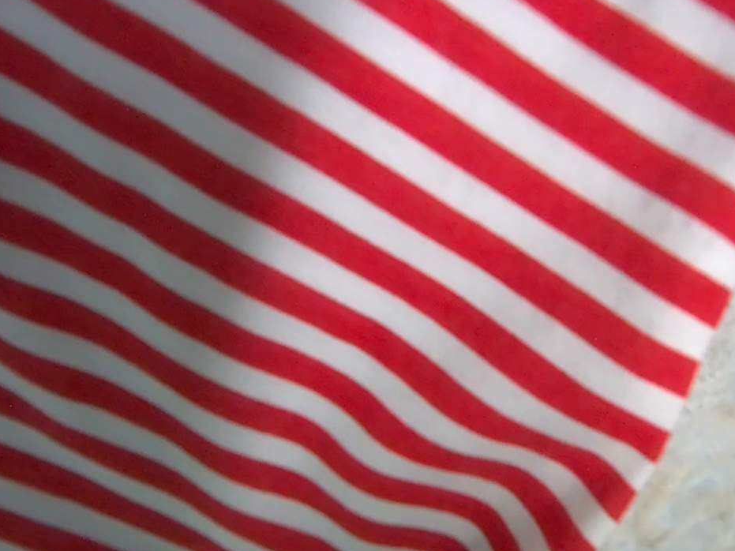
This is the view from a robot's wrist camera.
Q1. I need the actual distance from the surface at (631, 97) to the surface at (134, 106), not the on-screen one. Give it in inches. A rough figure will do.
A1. About 2 inches.

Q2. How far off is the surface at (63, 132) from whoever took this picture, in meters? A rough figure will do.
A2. 0.07 meters from the camera.

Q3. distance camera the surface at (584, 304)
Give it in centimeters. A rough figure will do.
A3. I'd estimate 7 centimeters.

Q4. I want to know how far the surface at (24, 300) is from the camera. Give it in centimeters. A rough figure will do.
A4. The surface at (24, 300) sits about 8 centimeters away.

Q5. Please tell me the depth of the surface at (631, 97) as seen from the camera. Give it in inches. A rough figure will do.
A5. 2 inches, roughly.

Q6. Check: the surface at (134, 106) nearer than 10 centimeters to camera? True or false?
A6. true

